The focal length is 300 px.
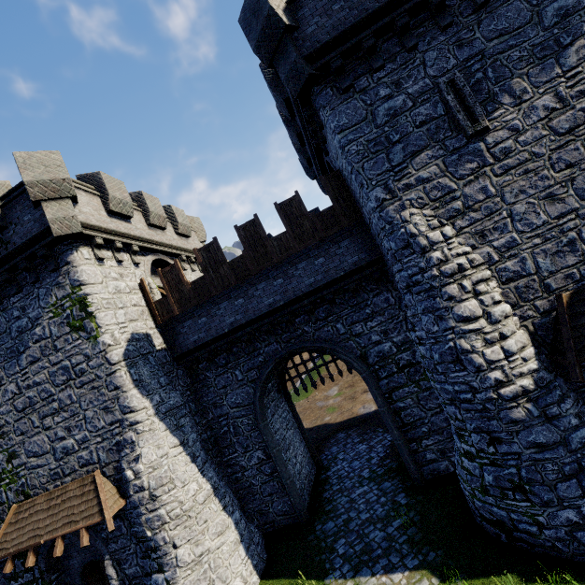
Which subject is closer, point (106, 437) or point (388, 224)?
point (388, 224)

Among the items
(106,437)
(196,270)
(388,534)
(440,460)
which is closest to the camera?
(388,534)

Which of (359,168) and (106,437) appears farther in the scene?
(106,437)

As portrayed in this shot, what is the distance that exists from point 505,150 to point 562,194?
71.4 inches

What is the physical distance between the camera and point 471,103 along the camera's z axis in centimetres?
808

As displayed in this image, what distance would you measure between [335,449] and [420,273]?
43.4 feet

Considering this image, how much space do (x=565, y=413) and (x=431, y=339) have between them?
3.36m

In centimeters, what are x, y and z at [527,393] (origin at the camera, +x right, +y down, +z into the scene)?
(575, 248, 737)

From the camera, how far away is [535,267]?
25.9 feet

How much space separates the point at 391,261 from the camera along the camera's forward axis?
933 centimetres

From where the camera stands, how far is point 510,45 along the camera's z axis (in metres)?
7.98

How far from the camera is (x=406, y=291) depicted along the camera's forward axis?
8.91 meters

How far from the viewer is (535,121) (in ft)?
25.8

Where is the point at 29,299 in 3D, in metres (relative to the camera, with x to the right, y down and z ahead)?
(-10.10, 0.26, 11.41)

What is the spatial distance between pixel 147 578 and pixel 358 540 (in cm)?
729

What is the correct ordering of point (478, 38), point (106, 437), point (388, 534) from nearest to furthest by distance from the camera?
point (478, 38) < point (388, 534) < point (106, 437)

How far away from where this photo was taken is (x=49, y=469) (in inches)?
441

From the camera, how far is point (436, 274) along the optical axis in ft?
26.6

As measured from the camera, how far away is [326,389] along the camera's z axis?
30.4 m

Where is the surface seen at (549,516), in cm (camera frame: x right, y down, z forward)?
(601, 524, 708)

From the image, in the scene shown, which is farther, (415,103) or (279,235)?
(279,235)

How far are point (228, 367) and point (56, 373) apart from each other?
20.8 feet

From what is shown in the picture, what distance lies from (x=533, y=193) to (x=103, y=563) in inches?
792
